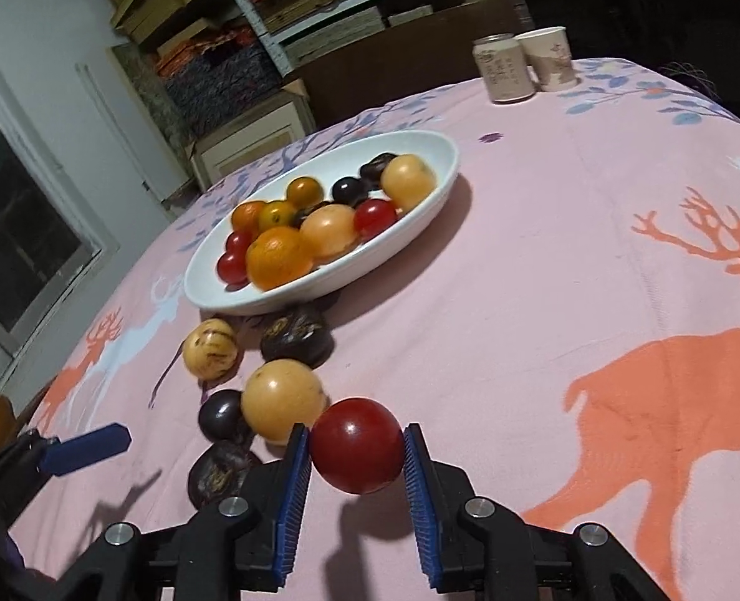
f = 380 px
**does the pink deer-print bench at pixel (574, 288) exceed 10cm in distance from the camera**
Yes

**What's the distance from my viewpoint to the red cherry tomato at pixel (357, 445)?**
Around 10.5cm

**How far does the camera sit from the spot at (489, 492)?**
Around 12.1cm

